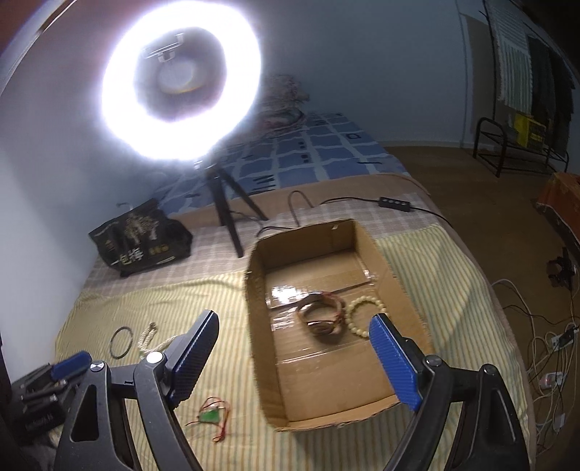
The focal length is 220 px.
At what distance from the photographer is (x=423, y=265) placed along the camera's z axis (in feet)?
1.008

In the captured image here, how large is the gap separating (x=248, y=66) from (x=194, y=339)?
333 mm

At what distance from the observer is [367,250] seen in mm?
311

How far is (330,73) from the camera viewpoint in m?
1.113

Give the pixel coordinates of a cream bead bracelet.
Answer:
(363,319)

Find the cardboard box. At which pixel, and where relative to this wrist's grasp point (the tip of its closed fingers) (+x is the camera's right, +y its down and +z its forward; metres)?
(261, 326), offset (-0.038, 0.056, 0.137)

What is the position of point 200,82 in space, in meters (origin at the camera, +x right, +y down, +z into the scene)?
(-0.136, -0.253, 0.240)

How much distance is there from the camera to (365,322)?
270 millimetres

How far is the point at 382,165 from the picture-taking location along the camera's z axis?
60.6 cm

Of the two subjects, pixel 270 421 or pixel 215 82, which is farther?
pixel 215 82

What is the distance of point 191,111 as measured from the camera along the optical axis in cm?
27.4

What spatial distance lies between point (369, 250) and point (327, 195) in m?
0.242

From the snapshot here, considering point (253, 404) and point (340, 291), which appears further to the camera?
point (340, 291)

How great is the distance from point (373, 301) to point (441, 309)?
103mm

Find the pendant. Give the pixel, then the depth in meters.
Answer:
(210, 416), 0.213 meters

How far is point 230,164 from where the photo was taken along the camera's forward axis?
0.832m

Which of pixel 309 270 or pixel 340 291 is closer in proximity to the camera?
pixel 340 291

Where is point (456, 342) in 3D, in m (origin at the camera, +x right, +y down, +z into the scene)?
(0.216, 0.119, 0.215)

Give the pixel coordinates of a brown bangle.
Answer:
(320, 315)

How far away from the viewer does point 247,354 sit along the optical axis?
0.273 m

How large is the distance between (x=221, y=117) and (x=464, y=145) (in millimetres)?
2114
